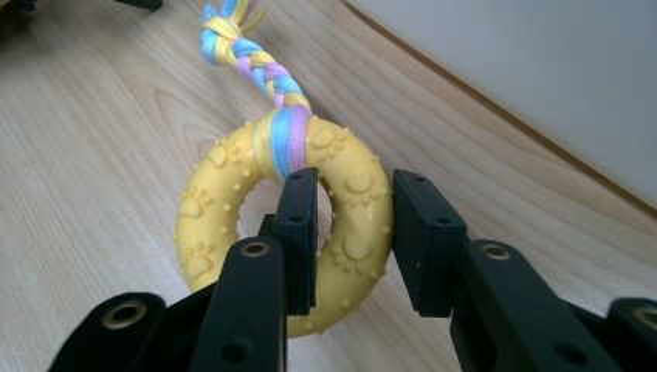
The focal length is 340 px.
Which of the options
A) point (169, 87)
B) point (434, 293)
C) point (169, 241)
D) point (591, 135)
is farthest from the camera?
point (169, 87)

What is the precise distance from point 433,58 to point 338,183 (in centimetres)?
9.5

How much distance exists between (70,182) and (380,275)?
17.3 cm

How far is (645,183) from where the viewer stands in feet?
0.389

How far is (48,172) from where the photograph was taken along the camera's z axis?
18.0 centimetres

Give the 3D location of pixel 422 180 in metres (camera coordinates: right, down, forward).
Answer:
(0.027, -0.001, 0.098)

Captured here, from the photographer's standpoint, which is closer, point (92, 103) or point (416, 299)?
point (416, 299)

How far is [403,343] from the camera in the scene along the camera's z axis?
0.432 ft

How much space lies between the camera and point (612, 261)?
0.132 meters

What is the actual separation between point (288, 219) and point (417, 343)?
89 mm

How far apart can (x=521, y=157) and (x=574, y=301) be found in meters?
0.062

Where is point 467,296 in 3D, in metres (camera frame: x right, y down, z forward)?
(0.030, 0.024, 0.071)

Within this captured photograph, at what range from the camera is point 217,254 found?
0.332 feet

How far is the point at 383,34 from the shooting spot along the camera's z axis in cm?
18.2

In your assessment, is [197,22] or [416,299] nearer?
[416,299]

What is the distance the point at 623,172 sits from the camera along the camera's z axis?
122mm

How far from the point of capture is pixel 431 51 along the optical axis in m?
0.155

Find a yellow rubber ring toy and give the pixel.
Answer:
(213, 211)
